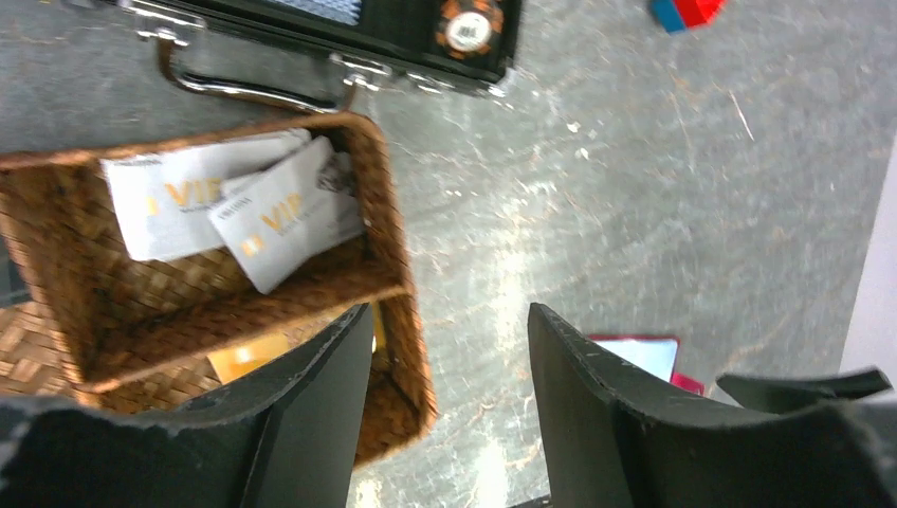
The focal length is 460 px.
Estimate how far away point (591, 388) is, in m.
0.082
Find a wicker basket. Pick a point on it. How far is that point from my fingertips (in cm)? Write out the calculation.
Where the fingertips would meet: pixel (449, 312), depth ≈ 14.9 cm
Wicker basket: pixel (132, 316), depth ≈ 25.5 cm
Forward = object depth − fingertip depth = 25.5 − 14.9 = 10.6 cm
Right of the fingertips ≈ -18.0 cm
Down from the fingertips ≈ 1.6 cm
Total distance = √(forward² + right² + down²) = √(10.6² + (-18.0)² + 1.6²) = 21.0 cm
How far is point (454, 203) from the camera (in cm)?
33.9
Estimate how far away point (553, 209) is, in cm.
38.4
